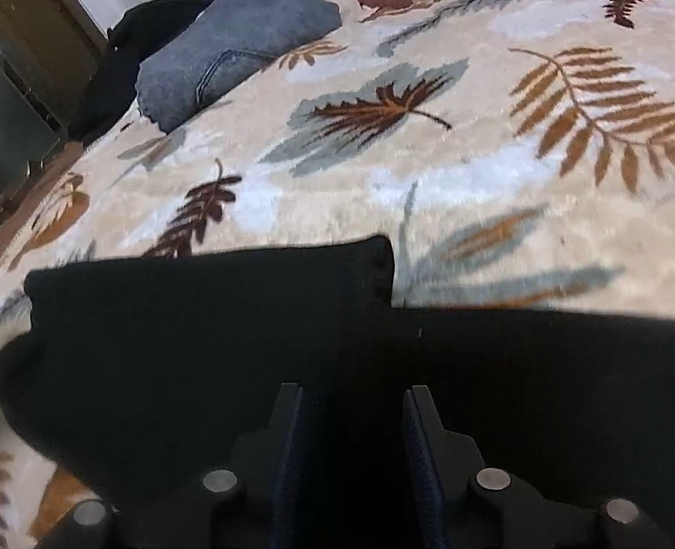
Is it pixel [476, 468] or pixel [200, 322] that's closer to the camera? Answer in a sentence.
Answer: Pixel [476, 468] is nearer the lens.
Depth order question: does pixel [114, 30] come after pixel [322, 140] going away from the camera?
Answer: yes
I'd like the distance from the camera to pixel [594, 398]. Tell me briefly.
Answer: Roughly 0.119 m.
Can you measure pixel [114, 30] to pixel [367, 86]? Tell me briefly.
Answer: 0.636 m
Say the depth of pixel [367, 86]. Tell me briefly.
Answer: Around 0.349 m.
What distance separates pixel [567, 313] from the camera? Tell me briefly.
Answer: Somewhere near 0.137 m.
